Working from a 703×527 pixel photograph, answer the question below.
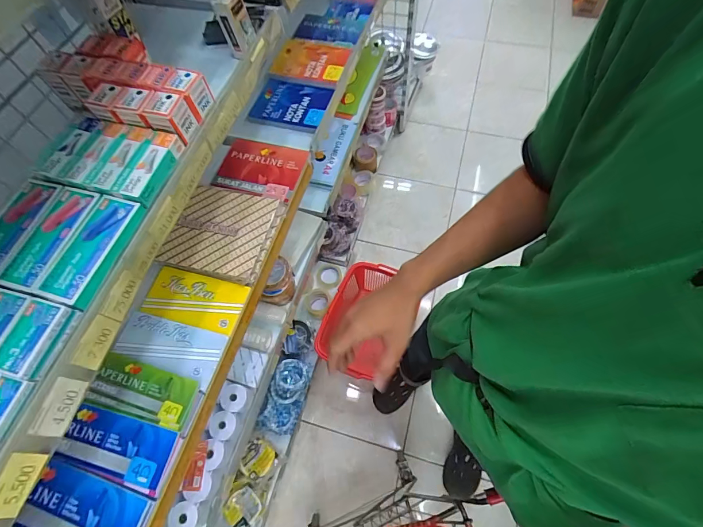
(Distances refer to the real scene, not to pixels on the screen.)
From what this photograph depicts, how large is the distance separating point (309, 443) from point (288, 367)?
1.049ft

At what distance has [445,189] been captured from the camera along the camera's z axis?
5.622 feet

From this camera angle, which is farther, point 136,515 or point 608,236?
point 136,515

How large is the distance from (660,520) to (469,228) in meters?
0.314

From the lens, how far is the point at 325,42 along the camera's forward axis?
1060 mm

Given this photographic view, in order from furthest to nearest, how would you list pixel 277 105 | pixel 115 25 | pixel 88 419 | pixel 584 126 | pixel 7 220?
pixel 277 105 > pixel 88 419 > pixel 115 25 > pixel 7 220 > pixel 584 126

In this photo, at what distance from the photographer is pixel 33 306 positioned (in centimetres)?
34.3

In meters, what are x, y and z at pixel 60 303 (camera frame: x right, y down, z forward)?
(-0.286, 0.040, 0.348)

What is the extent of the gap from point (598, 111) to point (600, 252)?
11.3 cm

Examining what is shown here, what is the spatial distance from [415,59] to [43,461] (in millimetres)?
1943

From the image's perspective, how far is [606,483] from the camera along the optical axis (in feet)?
0.961

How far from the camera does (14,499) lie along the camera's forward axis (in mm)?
314

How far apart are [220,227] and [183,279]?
136mm

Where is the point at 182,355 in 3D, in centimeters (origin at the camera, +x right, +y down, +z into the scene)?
(-31.9, 17.3, 67.0)

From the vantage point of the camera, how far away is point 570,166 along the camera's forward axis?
32.4 centimetres

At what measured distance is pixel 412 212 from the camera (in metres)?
1.659

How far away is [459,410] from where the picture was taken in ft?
1.576

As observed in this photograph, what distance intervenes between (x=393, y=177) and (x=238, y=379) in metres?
1.203

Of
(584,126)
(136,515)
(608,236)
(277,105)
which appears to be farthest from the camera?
(277,105)

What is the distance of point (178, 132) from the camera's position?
0.439 metres

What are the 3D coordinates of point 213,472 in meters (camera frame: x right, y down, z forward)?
(-0.316, 0.479, 0.811)

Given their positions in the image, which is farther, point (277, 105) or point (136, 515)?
point (277, 105)
